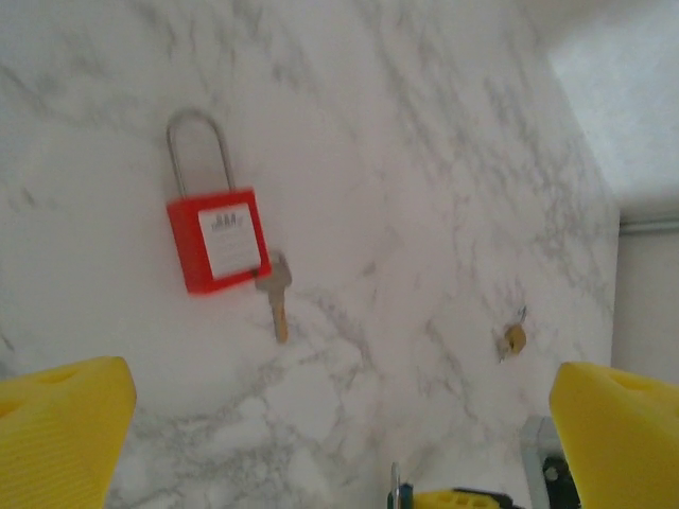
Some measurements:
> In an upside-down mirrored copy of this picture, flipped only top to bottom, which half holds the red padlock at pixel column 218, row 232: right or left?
left
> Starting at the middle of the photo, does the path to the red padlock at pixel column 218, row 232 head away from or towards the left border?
towards
